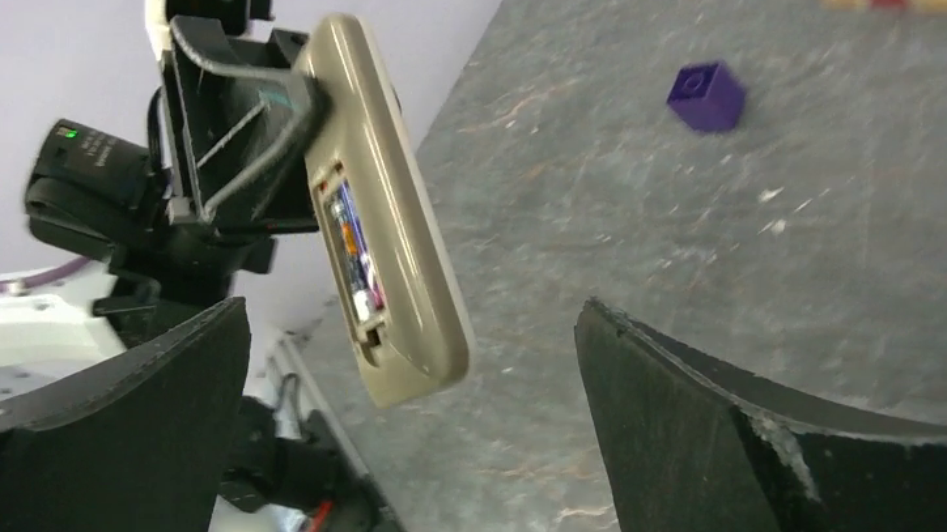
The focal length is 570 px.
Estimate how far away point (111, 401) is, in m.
0.082
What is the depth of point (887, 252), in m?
0.289
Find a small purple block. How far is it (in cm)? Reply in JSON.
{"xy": [708, 92], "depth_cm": 37.2}
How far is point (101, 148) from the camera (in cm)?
29.8
